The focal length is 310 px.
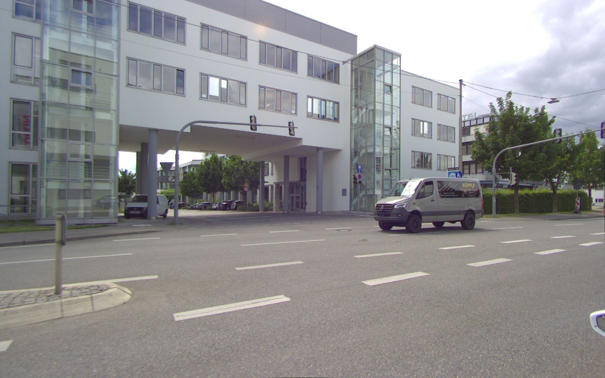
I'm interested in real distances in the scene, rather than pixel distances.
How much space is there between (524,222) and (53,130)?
26.9m

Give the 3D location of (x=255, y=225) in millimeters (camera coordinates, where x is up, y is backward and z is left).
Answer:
(-1578, -15100, 2405)

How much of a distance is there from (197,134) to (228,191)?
48247 mm

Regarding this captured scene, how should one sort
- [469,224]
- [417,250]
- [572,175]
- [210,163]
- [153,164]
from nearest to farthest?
[417,250], [469,224], [153,164], [572,175], [210,163]

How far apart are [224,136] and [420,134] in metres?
22.8

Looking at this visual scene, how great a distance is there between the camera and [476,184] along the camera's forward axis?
15.7 meters

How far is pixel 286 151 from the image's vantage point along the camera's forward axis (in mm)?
35627

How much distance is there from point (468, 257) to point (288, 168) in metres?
33.1

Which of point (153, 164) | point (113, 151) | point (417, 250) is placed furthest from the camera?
point (153, 164)

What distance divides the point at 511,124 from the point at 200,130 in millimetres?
27781

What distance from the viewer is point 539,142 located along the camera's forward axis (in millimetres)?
26516

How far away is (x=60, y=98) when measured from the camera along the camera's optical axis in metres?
17.9

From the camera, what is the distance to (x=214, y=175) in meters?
56.8

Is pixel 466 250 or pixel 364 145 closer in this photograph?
pixel 466 250

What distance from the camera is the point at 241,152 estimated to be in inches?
1592

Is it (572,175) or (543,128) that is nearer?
(543,128)

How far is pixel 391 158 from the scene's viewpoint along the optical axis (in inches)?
1361

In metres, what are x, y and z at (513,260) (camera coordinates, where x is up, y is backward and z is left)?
(-1.46, -6.74, -4.53)

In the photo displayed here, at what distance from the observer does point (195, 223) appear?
51.3 feet

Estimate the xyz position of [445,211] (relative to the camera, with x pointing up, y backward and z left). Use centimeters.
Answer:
(-90, -1457, -659)

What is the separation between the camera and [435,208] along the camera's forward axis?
14206mm

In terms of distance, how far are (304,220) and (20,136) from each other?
1947 centimetres

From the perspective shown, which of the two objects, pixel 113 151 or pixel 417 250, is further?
pixel 113 151
